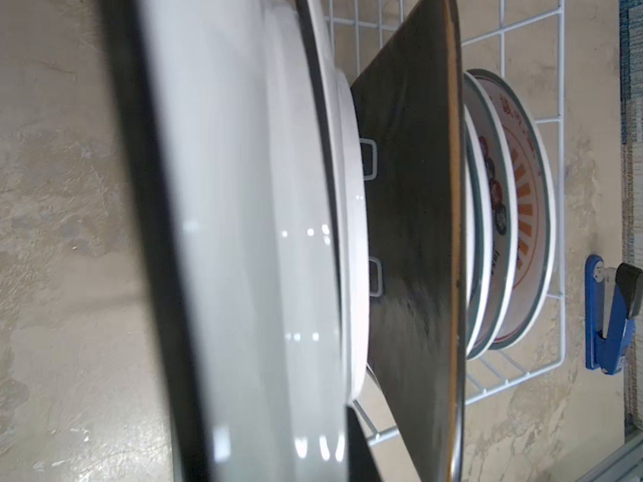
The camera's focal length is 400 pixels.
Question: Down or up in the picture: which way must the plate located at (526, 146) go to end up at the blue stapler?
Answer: down

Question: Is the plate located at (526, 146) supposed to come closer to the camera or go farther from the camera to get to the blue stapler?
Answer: farther

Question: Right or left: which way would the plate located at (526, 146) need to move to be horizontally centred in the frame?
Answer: left

